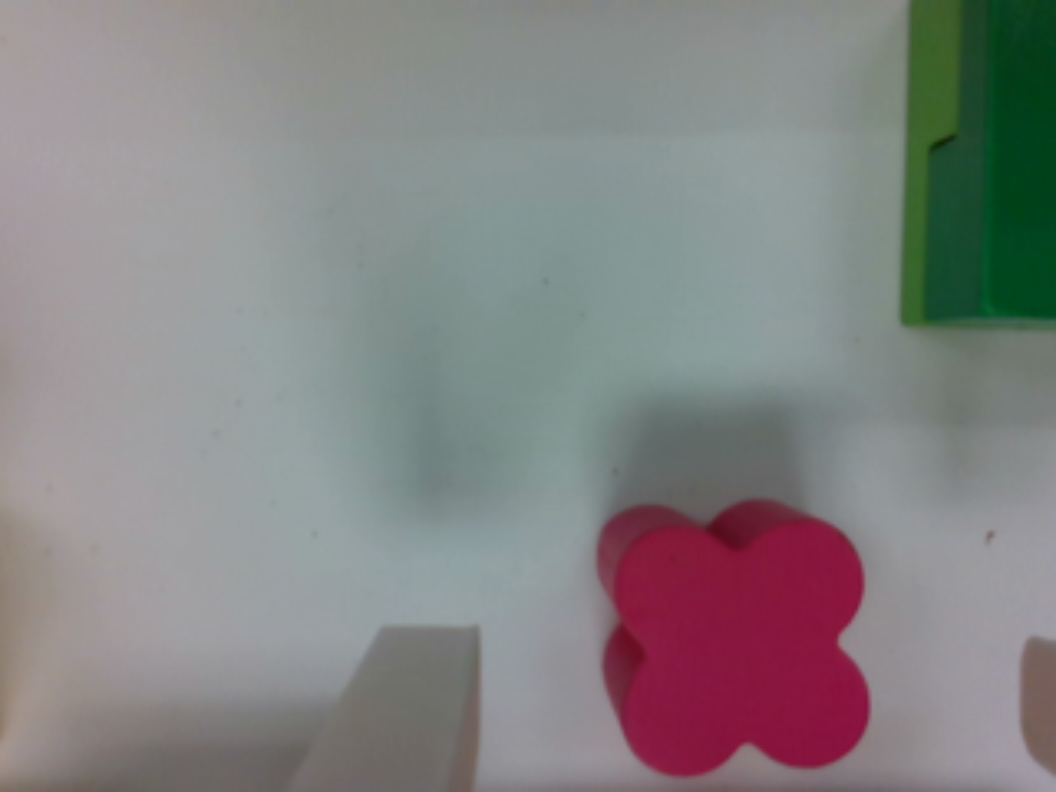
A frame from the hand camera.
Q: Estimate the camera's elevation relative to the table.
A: The camera is at 7.2 in.
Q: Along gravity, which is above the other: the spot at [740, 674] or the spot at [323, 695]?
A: It's the spot at [740, 674].
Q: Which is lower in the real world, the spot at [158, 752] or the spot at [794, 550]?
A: The spot at [158, 752] is lower.
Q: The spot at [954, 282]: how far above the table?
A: It's 0.8 in up.
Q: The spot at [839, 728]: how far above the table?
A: Its height is 1.0 in.
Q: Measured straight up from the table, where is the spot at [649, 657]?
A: Its height is 1.0 in.
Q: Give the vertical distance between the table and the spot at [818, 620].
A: Its height is 1.0 in.
